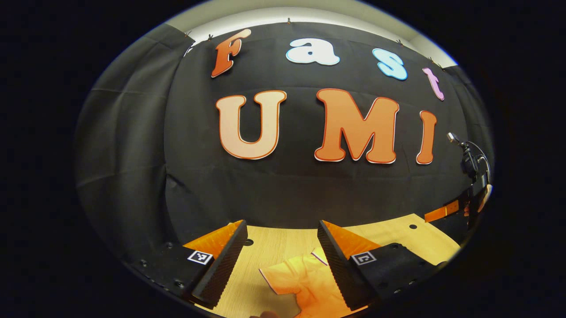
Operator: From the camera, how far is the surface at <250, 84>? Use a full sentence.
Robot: Seen from the camera, the surface at <250, 84> lies at a depth of 20.5 in.
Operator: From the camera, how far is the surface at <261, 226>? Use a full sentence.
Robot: Seen from the camera, the surface at <261, 226> lies at a depth of 25.9 in.
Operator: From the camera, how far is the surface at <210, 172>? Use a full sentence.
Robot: Seen from the camera, the surface at <210, 172> lies at a depth of 24.4 in.
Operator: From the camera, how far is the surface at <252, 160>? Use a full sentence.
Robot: Seen from the camera, the surface at <252, 160> lies at a depth of 23.2 in.
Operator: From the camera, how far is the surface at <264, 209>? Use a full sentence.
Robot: Seen from the camera, the surface at <264, 209> lies at a depth of 24.8 in.
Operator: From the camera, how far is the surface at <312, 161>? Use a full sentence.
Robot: Seen from the camera, the surface at <312, 161> lies at a depth of 21.2 in.
